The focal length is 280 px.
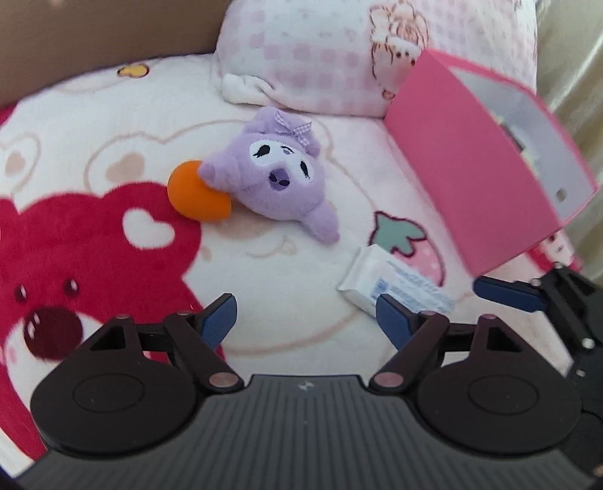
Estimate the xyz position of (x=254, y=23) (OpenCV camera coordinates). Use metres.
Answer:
(-0.049, -0.202, 0.215)

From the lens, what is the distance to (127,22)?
7.60 inches

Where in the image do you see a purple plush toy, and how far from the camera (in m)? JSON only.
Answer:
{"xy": [279, 181], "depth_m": 0.186}

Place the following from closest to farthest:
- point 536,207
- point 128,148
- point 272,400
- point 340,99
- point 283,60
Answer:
point 272,400 → point 536,207 → point 128,148 → point 283,60 → point 340,99

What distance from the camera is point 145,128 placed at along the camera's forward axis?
0.21 meters

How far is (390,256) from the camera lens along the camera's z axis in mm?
193

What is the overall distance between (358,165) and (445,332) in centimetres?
19.5

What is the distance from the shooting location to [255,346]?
0.16 metres

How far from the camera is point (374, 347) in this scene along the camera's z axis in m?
0.17

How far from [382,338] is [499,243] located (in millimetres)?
126

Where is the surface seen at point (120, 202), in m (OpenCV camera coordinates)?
(-0.136, -0.023, 0.176)

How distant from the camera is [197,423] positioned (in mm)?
45

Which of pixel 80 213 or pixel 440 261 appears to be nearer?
pixel 80 213

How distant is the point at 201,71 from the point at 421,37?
26.7 cm

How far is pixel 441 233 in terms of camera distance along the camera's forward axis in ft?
0.79

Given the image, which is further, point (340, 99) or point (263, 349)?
point (340, 99)

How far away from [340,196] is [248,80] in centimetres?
14.4

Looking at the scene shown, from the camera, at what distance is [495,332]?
0.08m

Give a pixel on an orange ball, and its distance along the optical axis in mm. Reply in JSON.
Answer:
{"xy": [198, 192], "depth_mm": 168}

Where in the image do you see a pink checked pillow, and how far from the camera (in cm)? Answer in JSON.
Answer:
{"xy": [332, 49], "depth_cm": 23.5}

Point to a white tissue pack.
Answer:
(392, 287)
